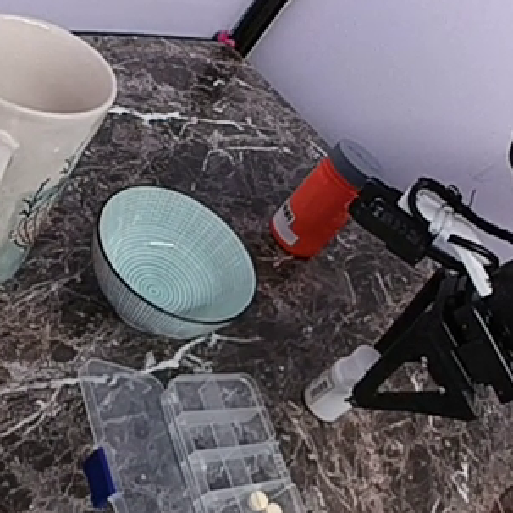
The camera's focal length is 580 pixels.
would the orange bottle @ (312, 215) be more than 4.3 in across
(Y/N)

N

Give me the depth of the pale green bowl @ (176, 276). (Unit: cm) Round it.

39

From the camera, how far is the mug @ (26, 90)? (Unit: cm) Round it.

28

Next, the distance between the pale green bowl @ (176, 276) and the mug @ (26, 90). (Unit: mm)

162

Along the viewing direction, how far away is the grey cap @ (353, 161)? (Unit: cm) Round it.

47

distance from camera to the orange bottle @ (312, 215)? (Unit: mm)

498

